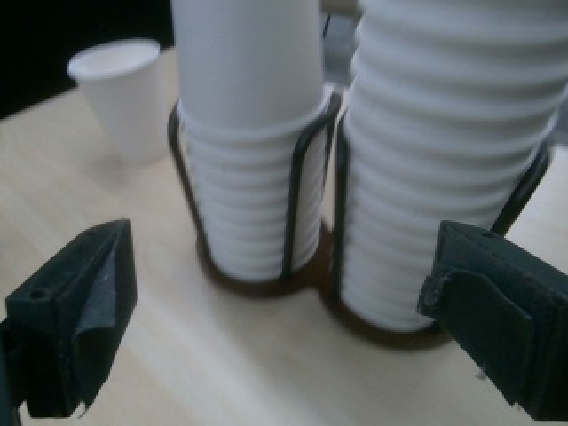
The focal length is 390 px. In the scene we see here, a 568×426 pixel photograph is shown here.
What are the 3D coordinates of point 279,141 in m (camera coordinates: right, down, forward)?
(-0.003, -0.038, 0.207)

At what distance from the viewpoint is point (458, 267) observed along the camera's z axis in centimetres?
9.1

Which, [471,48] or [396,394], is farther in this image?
[396,394]

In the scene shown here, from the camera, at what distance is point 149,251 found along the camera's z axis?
32.5cm

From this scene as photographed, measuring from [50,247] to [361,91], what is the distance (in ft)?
1.011

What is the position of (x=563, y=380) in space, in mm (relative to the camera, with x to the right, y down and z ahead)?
(47, 29, 71)

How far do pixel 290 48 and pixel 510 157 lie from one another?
0.107 metres

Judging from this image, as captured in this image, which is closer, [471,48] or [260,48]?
[471,48]

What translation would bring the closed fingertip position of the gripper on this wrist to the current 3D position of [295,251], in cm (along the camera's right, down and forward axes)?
(1.0, 2.0, 15.9)

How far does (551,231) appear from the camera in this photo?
330 mm

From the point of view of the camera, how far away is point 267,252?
0.866ft

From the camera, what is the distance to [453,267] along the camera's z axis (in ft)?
0.304

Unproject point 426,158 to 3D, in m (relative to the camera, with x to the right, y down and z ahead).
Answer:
(0.060, -0.023, 0.170)

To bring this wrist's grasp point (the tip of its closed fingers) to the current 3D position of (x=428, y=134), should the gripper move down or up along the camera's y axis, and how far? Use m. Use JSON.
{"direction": "up", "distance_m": 0.039}

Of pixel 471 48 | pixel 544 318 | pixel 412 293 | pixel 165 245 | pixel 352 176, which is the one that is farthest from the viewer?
pixel 165 245

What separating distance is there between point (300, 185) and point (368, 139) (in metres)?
0.063

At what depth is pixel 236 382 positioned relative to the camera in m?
0.240

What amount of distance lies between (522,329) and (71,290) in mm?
80

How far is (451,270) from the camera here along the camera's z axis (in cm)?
9.1

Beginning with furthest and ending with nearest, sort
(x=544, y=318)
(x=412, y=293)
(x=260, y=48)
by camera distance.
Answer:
(x=412, y=293) > (x=260, y=48) > (x=544, y=318)

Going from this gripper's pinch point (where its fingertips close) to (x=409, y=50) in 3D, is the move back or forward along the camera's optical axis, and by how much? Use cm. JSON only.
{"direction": "forward", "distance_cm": 3.3}

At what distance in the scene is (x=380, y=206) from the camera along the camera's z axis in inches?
7.80

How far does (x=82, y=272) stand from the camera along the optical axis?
0.224ft

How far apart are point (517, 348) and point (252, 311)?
0.717 feet

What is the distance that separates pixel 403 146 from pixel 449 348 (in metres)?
0.150

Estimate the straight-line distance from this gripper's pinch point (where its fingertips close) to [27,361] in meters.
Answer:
0.069

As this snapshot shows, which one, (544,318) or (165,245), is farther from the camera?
(165,245)
